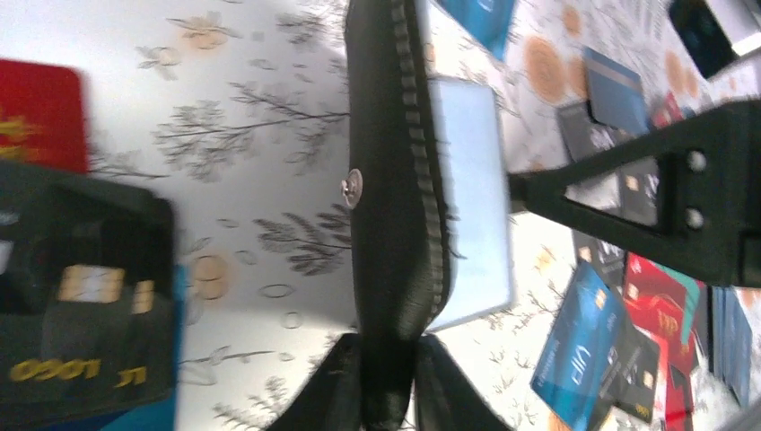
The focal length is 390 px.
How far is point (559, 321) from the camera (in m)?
0.213
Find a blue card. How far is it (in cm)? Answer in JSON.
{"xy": [580, 347], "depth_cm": 22.0}
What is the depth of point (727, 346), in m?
0.356
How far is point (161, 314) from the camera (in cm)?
10.6
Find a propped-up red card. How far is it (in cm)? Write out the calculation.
Pixel: (40, 87)
Endpoints: (43, 65), (43, 165)
Apparent span = 165 − 65 = 100 px
Actual span ≈ 2.6 cm
Distance from the camera = focal length × actual span / apparent span = 390 × 2.6 / 100 = 10.1 cm
